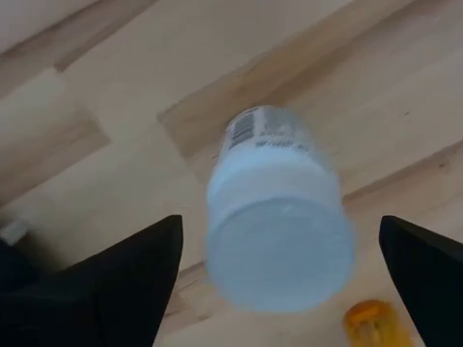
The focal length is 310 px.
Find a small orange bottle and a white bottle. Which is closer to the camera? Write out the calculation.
Small orange bottle: at (372, 327), depth ≈ 20.6 cm
White bottle: at (280, 239), depth ≈ 8.6 cm
Depths: 8.6 < 20.6
Closer: white bottle
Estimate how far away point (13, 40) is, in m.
0.150
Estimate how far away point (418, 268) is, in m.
0.085
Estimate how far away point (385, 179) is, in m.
0.184
